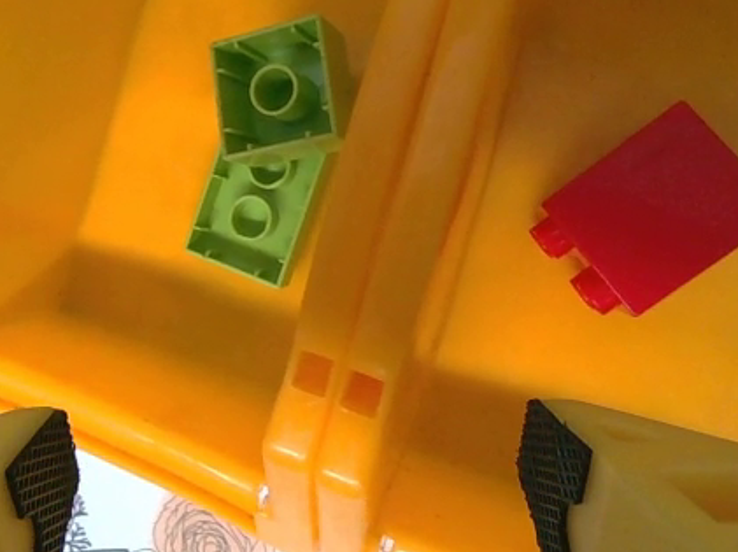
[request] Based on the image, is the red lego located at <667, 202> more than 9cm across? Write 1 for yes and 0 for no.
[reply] 0
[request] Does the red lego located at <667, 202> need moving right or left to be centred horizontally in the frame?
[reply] Left.
